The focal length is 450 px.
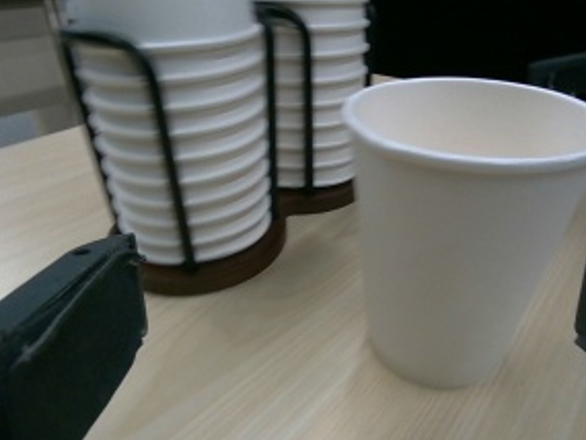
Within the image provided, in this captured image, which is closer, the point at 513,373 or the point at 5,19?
the point at 513,373

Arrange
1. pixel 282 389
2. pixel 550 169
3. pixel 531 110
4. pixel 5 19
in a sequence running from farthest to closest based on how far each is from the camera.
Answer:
pixel 5 19 → pixel 282 389 → pixel 531 110 → pixel 550 169

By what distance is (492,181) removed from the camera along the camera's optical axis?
0.118 meters

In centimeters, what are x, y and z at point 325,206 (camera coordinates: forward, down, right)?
(30.4, -0.9, 2.3)

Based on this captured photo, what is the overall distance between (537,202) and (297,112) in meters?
0.171

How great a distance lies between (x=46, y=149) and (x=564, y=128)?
24.07 inches

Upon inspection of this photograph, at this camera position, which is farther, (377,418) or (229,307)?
(229,307)

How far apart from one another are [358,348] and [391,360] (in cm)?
2.3

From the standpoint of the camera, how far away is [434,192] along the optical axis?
0.125 metres

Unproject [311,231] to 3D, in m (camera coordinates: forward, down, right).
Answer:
(0.295, 0.007, 0.013)

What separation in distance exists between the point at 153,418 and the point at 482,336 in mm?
144

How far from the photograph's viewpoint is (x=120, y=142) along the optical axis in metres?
0.200

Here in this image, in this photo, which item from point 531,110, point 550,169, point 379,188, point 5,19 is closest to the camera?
point 550,169

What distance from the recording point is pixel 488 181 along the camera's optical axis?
0.387 ft

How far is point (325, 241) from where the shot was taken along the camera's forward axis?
0.282 m

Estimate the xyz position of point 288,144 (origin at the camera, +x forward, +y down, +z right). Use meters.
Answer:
(0.282, -0.047, -0.002)

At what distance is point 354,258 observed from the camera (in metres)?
0.262

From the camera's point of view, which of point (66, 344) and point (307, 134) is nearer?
point (66, 344)

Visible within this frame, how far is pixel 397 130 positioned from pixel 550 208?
0.076m

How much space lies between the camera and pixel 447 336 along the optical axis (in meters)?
0.158

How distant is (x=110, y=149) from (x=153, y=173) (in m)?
0.023

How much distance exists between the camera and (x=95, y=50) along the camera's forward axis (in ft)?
0.594

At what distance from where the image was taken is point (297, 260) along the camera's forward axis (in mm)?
273
